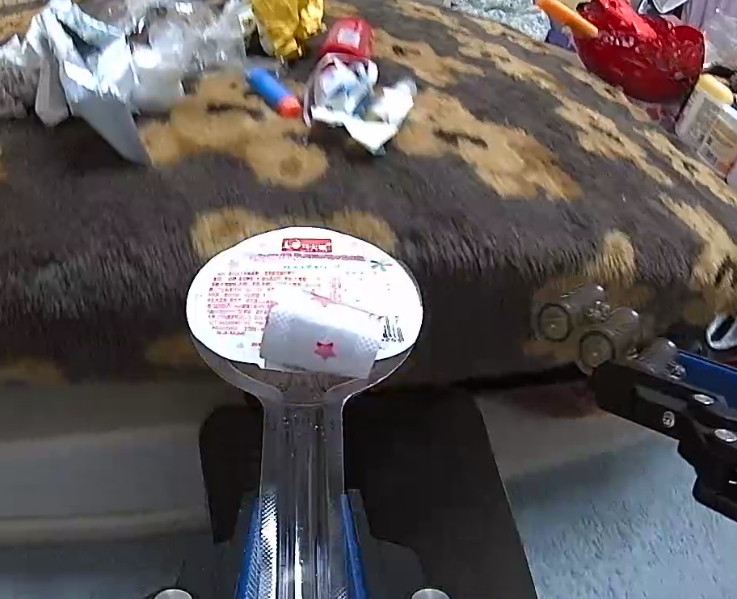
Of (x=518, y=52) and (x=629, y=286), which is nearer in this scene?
(x=629, y=286)

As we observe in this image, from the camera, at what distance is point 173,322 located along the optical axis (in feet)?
0.603

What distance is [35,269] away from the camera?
0.151 metres

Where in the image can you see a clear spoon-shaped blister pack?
[303, 380]

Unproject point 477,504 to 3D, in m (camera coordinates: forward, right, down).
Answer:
(0.298, 0.073, 0.129)

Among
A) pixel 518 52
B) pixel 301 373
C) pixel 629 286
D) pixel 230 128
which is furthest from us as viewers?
pixel 518 52

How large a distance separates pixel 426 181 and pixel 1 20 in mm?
503

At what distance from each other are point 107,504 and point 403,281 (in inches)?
14.30

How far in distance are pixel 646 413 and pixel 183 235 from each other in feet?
0.566

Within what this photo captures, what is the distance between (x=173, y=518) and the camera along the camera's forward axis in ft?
1.383

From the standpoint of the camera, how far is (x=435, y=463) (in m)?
0.308

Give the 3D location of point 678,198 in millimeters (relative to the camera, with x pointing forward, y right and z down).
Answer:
(336, 246, -89)

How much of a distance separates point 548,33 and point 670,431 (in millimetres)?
1840

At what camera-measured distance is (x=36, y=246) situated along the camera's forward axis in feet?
0.507

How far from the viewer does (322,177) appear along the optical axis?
0.215 metres

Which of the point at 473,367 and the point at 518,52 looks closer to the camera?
the point at 473,367

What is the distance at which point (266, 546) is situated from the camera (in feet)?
0.331

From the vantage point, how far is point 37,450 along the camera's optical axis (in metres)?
0.265
